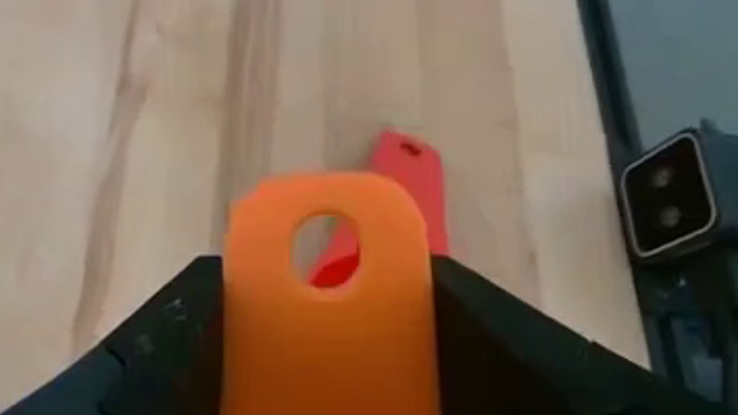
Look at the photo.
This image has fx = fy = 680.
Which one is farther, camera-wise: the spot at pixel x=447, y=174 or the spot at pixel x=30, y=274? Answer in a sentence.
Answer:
Of the spot at pixel x=447, y=174 and the spot at pixel x=30, y=274, the more distant from the viewpoint is the spot at pixel x=447, y=174.
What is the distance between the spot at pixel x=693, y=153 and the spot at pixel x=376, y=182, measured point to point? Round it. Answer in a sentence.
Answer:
The distance of the spot at pixel x=693, y=153 from the spot at pixel x=376, y=182 is about 23 centimetres.
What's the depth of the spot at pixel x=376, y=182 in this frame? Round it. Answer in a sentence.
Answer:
The z-distance from the camera to the spot at pixel x=376, y=182 is 11 centimetres.
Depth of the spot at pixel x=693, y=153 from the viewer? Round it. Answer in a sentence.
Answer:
Seen from the camera, the spot at pixel x=693, y=153 lies at a depth of 29 centimetres.
